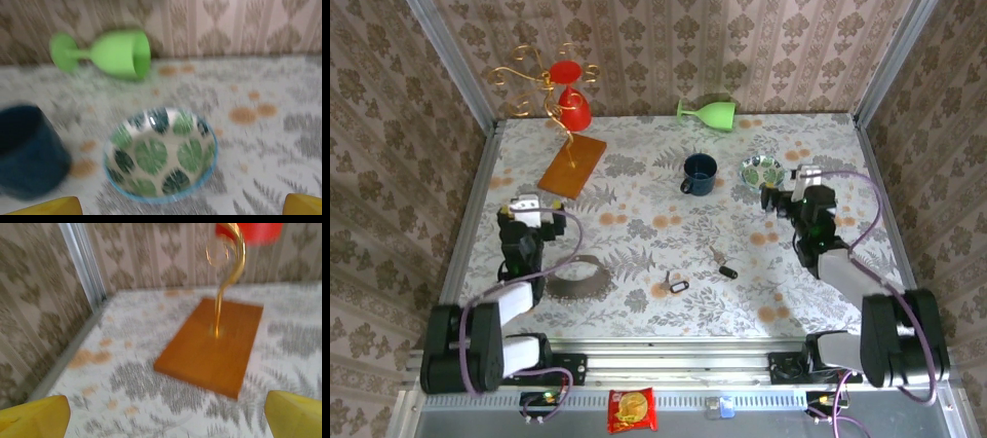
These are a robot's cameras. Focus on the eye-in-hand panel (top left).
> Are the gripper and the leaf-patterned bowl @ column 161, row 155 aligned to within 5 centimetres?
No.
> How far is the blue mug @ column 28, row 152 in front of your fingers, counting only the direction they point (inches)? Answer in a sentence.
In the gripper's forward direction, the gap from the tips to the blue mug @ column 28, row 152 measures 4.5 inches.
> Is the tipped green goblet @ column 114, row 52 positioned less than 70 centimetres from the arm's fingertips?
Yes.
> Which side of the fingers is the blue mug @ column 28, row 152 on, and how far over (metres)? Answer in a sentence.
I need to move sideways to line up with the blue mug @ column 28, row 152, and the move is 0.152 metres to the left.
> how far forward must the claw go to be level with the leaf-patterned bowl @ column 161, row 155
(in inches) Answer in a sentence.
Looking down the gripper's axis, the fingertips are behind the leaf-patterned bowl @ column 161, row 155 by 6.7 inches.
